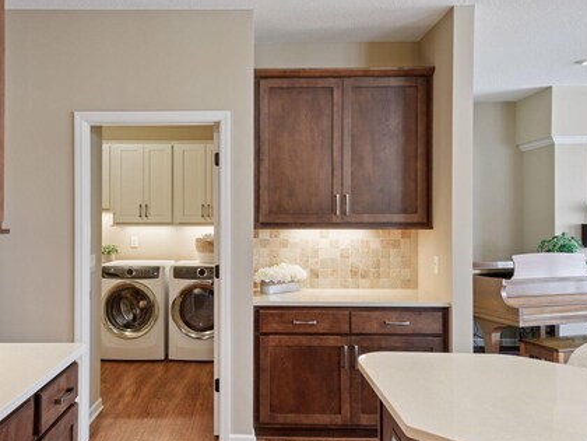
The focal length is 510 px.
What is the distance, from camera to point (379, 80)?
3.39 metres

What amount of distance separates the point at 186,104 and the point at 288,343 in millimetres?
1580

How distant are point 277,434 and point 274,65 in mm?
2528

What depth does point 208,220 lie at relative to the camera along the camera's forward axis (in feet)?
16.7

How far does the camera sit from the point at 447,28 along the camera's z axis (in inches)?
125

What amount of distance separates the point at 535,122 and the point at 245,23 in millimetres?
3347

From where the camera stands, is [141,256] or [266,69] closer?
[266,69]

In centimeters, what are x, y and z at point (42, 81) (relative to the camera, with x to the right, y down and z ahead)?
(-150, -83, 302)

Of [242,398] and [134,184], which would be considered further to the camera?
[134,184]

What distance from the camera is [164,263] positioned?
15.7ft

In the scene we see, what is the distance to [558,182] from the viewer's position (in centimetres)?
495

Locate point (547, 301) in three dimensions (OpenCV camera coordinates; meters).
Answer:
(1.74, 0.56, 3.54)

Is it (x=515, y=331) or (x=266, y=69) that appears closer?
(x=266, y=69)

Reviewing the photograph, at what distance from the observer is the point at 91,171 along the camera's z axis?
3176mm

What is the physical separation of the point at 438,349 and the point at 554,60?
2612 millimetres

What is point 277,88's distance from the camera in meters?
3.38

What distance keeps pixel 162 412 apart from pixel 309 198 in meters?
1.81

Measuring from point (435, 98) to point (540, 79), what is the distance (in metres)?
1.91

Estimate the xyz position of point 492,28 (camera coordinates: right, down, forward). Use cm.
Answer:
(133, -128, 346)

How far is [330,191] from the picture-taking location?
339 cm

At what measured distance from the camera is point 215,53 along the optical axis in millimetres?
3064
